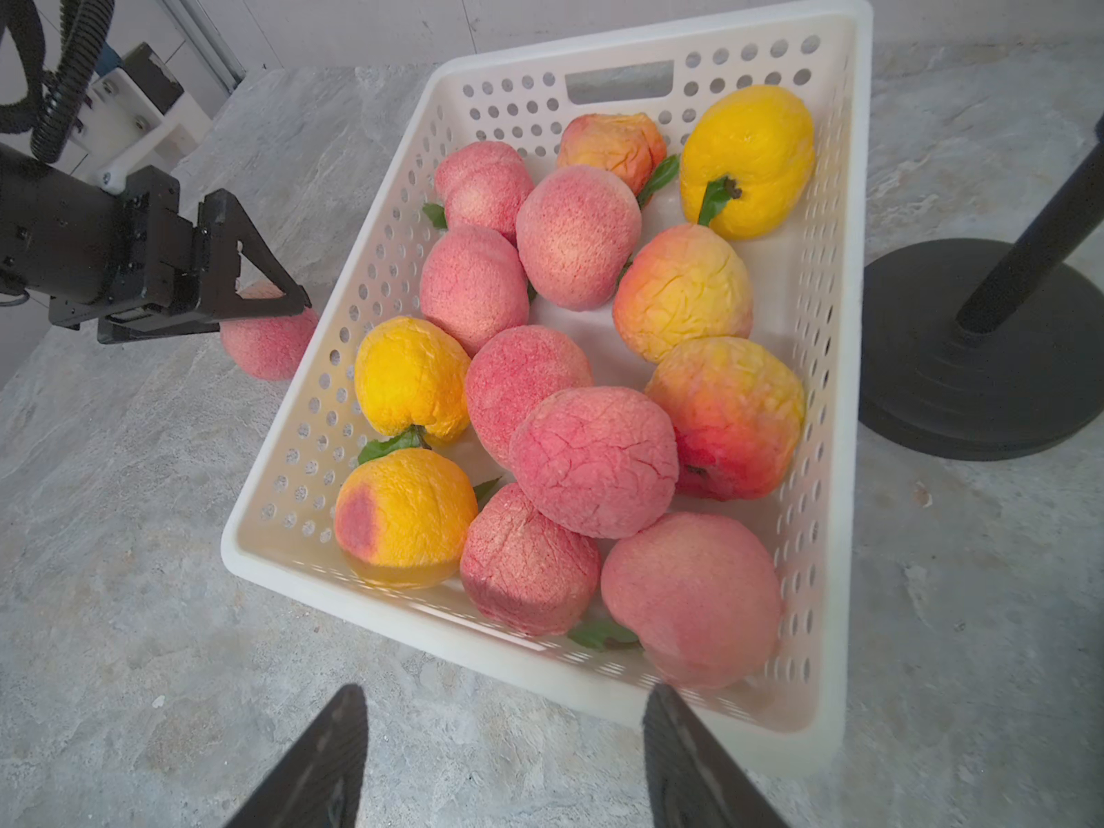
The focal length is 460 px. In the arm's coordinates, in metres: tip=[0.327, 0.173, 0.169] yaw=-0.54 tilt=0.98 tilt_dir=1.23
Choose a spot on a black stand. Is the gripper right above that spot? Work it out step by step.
Black stand: pixel (993, 337)
Where the gripper would land: (567, 702)
Offset right in the picture ≈ 0.200 m
Offset up in the picture ≈ 0.142 m
Picture right, in the arm's axes = (cos(yaw), sin(yaw)) = (cos(-0.54), sin(-0.54)) = (0.858, -0.514)
Picture up, in the arm's axes = (-sin(yaw), cos(yaw)) = (0.514, 0.858)
Move = offset right · picture right + offset up · picture up = 0.200 · (0.858, -0.514) + 0.142 · (0.514, 0.858) = (0.245, 0.019) m
Target = tip + move = (0.327, 0.173) + (0.245, 0.019) = (0.572, 0.192) m
Length of the move = √(0.245² + 0.019²) = 0.246 m
Lined up (within 0.02 m)? 0.246 ≥ 0.02, so no
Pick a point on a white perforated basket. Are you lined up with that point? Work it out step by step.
White perforated basket: pixel (501, 96)
Where the gripper would land: (567, 702)
Offset right in the picture ≈ -0.026 m
Offset up in the picture ≈ 0.346 m
Picture right, in the arm's axes = (cos(yaw), sin(yaw)) = (cos(-0.54), sin(-0.54)) = (0.858, -0.514)
Picture up, in the arm's axes = (-sin(yaw), cos(yaw)) = (0.514, 0.858)
Move = offset right · picture right + offset up · picture up = -0.026 · (0.858, -0.514) + 0.346 · (0.514, 0.858) = (0.156, 0.310) m
Target = tip + move = (0.327, 0.173) + (0.156, 0.310) = (0.483, 0.483) m
Length of the move = √(0.156² + 0.310²) = 0.347 m
Lined up (within 0.02 m)? 0.347 ≥ 0.02, so no
